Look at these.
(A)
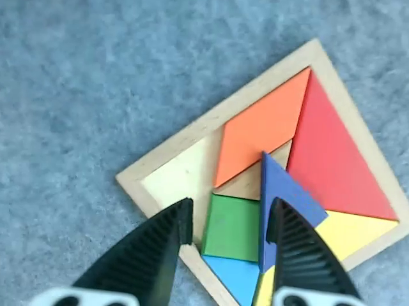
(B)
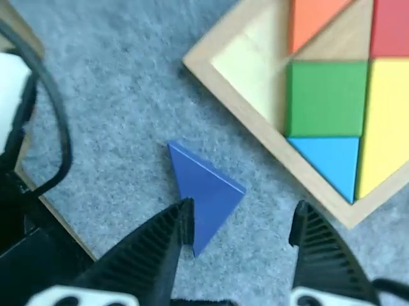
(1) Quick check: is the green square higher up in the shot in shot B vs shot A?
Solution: Yes
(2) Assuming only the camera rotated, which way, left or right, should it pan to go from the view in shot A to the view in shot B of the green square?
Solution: Left
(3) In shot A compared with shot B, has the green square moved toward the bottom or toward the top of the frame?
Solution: Toward the bottom
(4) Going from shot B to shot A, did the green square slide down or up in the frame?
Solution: Down
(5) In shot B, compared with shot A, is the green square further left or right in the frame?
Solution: Right
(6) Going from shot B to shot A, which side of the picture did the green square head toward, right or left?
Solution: Left
